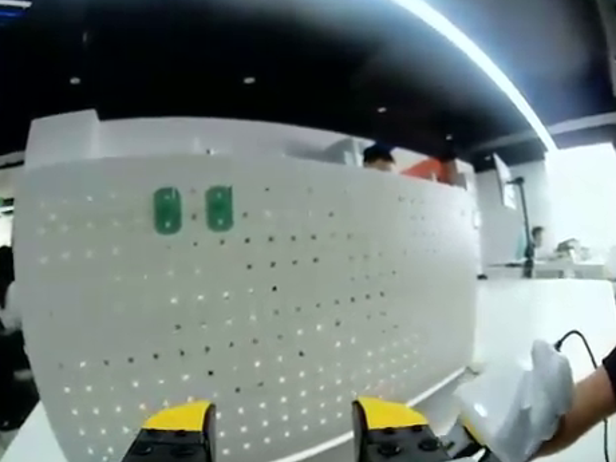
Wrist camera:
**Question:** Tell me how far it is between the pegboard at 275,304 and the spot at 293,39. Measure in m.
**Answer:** 2.36

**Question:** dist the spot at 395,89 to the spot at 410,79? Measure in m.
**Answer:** 0.21

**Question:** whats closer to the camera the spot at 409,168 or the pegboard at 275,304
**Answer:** pegboard at 275,304

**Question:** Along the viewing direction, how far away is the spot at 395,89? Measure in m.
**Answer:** 2.71

